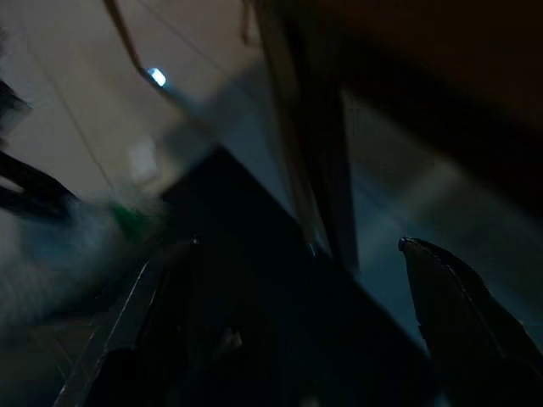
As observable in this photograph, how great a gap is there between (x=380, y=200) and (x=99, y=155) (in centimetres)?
96.4

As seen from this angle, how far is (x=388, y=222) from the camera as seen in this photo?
87.4 centimetres

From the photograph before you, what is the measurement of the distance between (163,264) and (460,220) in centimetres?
90.0

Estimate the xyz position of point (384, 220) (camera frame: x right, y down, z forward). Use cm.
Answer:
(28.7, 5.4, 87.8)

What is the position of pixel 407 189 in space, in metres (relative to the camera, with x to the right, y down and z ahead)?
(0.353, -0.027, 0.896)

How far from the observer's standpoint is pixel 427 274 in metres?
0.095

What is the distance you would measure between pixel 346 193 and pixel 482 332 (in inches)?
15.75

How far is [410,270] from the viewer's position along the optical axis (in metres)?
0.107

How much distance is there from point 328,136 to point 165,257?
29.3 cm

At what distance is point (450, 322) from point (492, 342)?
0.014 m

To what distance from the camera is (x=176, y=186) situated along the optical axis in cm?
106.5

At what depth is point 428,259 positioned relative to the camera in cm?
9.7

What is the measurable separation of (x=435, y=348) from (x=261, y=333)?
0.791 metres

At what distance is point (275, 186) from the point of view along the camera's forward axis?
38.66 inches

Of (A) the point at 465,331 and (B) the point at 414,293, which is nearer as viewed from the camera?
(A) the point at 465,331

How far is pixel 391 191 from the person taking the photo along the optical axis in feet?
2.965

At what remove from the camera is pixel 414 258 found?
10.3cm

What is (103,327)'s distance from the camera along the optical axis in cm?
6.9

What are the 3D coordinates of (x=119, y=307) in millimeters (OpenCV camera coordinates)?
(-33, 23, 73)
